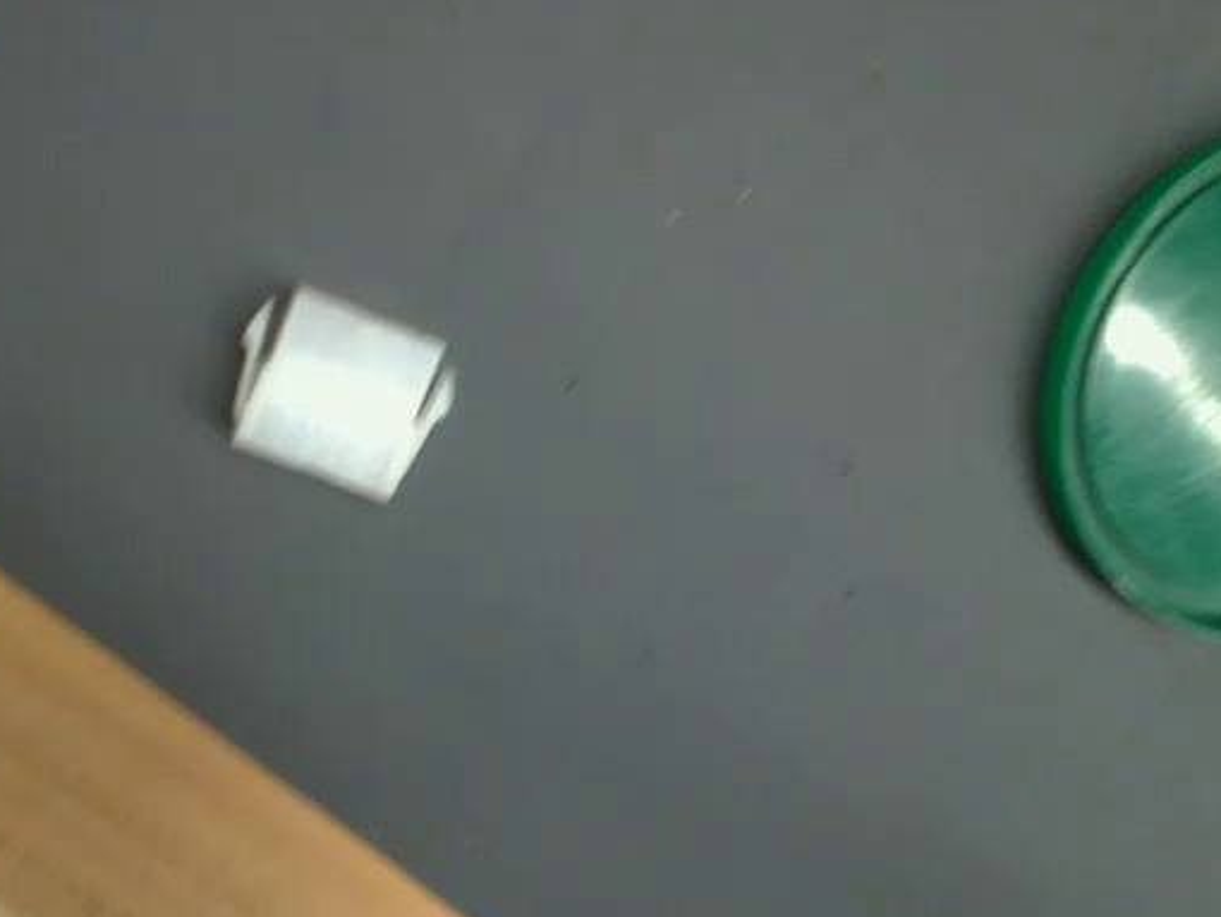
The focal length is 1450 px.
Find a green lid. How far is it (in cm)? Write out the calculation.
Location: (1138, 377)
Endpoints: (1134, 202), (1134, 604)
Apparent size = 604 − 202 = 402 px
Physical size ≈ 6.6 cm
Distance = focal length × physical size ÷ apparent size = 1450 × 6.6 ÷ 402 = 23.8 cm
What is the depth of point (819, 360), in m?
0.232
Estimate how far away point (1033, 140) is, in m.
0.229
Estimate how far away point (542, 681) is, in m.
0.236
